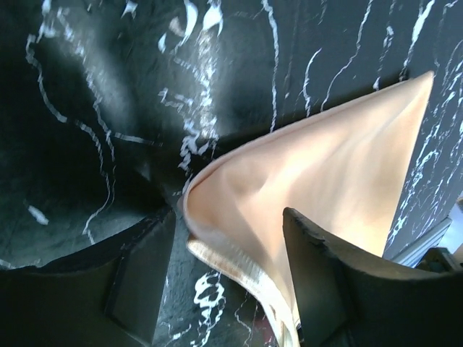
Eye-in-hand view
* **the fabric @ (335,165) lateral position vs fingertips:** right: 82mm
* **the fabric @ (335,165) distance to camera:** 220mm
